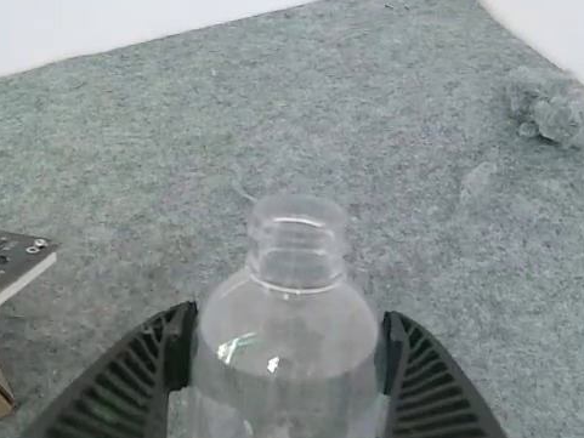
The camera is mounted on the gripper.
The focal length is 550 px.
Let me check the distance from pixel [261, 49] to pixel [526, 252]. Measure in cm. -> 29.5 cm
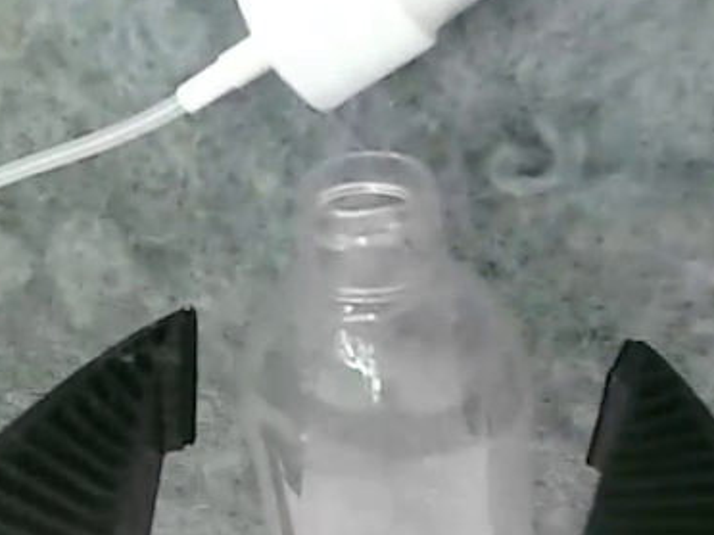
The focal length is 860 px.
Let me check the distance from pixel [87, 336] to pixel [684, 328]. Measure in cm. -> 10.3 cm
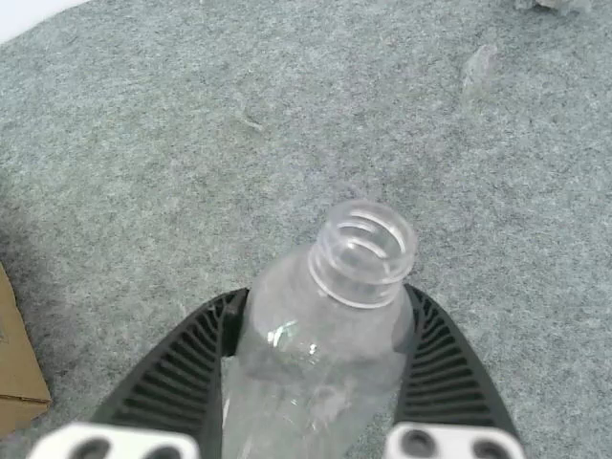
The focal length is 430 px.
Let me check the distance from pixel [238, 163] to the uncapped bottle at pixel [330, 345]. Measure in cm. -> 21.5 cm
